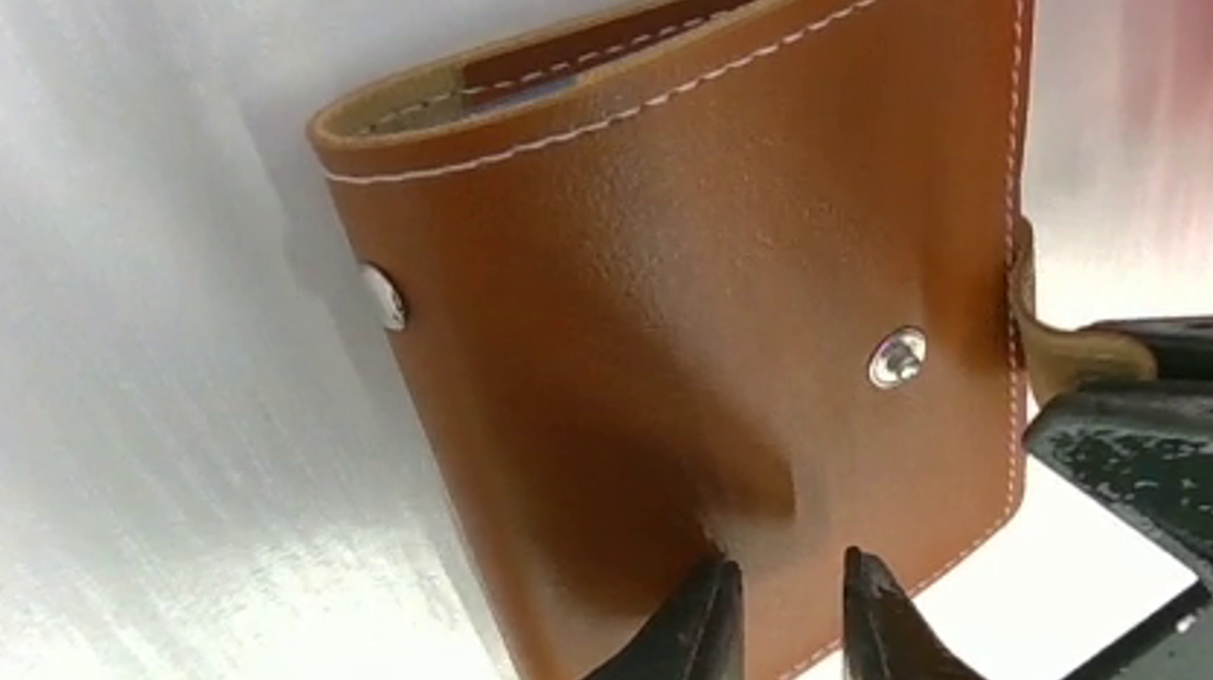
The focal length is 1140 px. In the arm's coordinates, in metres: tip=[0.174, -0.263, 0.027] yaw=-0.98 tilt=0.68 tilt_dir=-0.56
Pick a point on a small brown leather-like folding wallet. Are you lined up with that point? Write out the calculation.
Small brown leather-like folding wallet: pixel (685, 245)
Where the gripper would land, going straight down: (768, 566)
Offset right in the image ≈ -0.010 m
Offset up in the image ≈ 0.051 m
Image right, in the arm's axes = (cos(yaw), sin(yaw)) = (cos(-0.98), sin(-0.98)) = (0.557, -0.830)
Image up, in the arm's axes = (-sin(yaw), cos(yaw)) = (0.830, 0.557)
Move = offset right · image right + offset up · image up = -0.010 · (0.557, -0.830) + 0.051 · (0.830, 0.557) = (0.037, 0.037) m
New position = tip + move = (0.174, -0.263) + (0.037, 0.037) = (0.211, -0.226) m
Distance to move = √(0.037² + 0.037²) = 0.052 m
Lined up (within 0.02 m)? 0.052 ≥ 0.02, so no
